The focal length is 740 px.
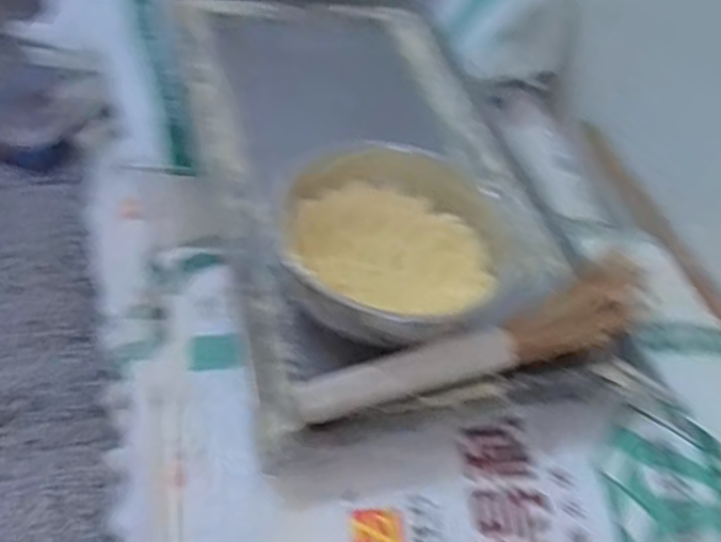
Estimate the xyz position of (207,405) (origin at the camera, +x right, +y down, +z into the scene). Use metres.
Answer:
(-0.155, 0.136, 0.744)

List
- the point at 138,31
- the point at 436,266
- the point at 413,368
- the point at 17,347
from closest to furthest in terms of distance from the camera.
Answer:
1. the point at 413,368
2. the point at 436,266
3. the point at 138,31
4. the point at 17,347

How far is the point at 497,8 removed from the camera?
3.732ft

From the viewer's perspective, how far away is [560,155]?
3.640 feet

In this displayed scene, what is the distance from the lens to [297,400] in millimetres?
681

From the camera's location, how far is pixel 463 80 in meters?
1.094

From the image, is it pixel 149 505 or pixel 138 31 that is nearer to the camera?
pixel 149 505

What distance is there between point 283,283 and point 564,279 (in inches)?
12.58

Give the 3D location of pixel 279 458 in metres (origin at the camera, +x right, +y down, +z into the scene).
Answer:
(-0.068, 0.159, 0.624)

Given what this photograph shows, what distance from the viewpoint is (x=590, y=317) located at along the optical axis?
765 millimetres

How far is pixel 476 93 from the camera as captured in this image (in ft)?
3.592

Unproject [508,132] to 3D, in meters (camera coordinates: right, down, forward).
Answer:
(0.218, -0.204, 1.085)

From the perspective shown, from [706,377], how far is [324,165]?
0.475 meters

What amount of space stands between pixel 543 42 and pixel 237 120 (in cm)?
50.8

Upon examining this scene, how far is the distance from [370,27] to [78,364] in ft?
3.612

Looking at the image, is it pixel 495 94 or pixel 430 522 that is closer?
pixel 430 522

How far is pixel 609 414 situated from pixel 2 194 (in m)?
1.952

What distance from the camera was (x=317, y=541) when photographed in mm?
617

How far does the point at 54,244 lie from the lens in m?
2.013

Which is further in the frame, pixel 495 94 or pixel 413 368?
pixel 495 94

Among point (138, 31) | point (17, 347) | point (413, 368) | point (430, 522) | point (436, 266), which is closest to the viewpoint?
point (430, 522)

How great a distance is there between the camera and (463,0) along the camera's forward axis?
1.161m

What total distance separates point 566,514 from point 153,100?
2.318 ft
